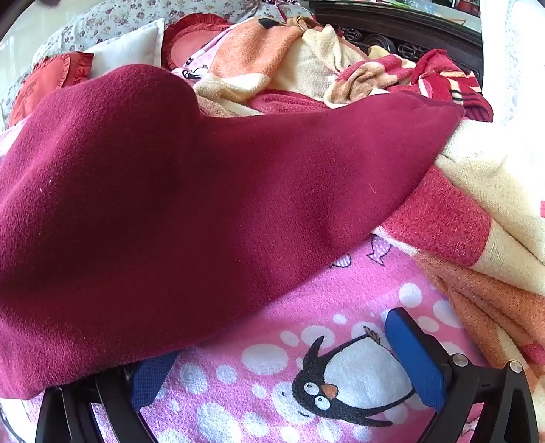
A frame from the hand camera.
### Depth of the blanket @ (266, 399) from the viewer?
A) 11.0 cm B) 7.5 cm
B

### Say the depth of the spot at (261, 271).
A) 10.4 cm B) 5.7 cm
A

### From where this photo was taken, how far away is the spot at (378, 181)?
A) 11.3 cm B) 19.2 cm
A

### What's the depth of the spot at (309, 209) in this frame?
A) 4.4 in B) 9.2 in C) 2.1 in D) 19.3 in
A

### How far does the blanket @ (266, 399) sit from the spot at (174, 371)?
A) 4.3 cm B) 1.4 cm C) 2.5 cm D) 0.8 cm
A

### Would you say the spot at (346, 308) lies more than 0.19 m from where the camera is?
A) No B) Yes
A

